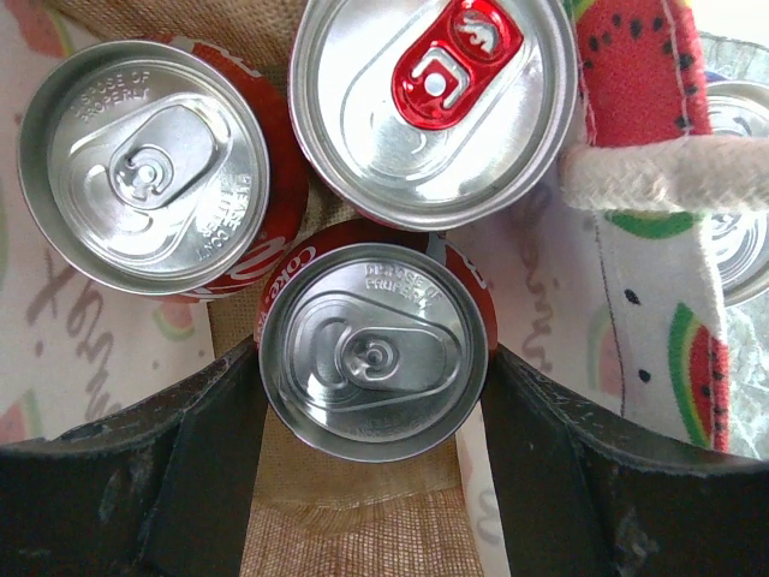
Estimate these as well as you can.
Input: How far must the end effector move forward until its tips are level with the Coke can at pixel (738, 105) (metres)?
Output: 0.020 metres.
Input: Is the Coke can at pixel (738, 105) found on the right side of the jaws from the camera's view?
[1] Yes [2] No
Output: [1] Yes
Input: how far sideways is the Coca-Cola can at pixel (375, 331) from the tool tip
Give it in metres.
Output: 0.003 metres to the left.
